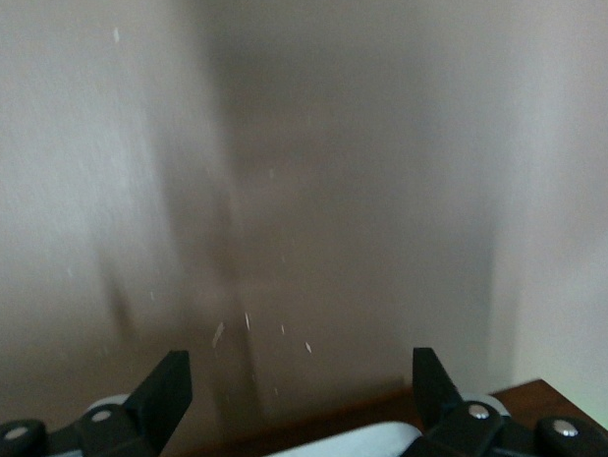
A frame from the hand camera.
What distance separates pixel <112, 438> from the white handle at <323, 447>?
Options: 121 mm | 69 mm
121 mm
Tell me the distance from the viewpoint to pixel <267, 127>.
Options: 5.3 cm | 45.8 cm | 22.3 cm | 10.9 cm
22.3 cm
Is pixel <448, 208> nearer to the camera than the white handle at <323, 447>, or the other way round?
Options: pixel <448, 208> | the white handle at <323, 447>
the white handle at <323, 447>
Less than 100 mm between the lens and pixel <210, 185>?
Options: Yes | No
No
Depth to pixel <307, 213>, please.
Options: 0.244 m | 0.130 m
0.244 m
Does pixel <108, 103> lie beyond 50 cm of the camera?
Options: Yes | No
No
